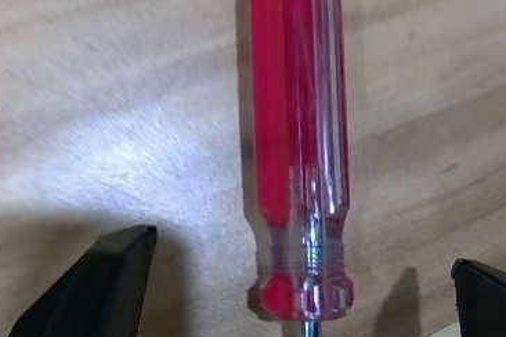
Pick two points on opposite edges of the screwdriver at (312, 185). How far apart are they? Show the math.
Physical size ≈ 2.0 cm
Edges: (257, 187), (348, 184)
Size in pixels = √((348 − 257)² + (187 − 184)²) = 91 px
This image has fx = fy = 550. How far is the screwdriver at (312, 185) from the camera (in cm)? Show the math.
Depth = focal length × physical size / size in pixels = 550 × 2.0 / 91 = 12.1 cm
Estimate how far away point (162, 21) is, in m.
0.126
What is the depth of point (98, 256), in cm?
9.7
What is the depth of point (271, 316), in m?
0.127
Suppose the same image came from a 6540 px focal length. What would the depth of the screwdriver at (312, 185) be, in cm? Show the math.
Depth = focal length × physical size / size in pixels = 6540 × 2.0 / 91 = 143.7 cm
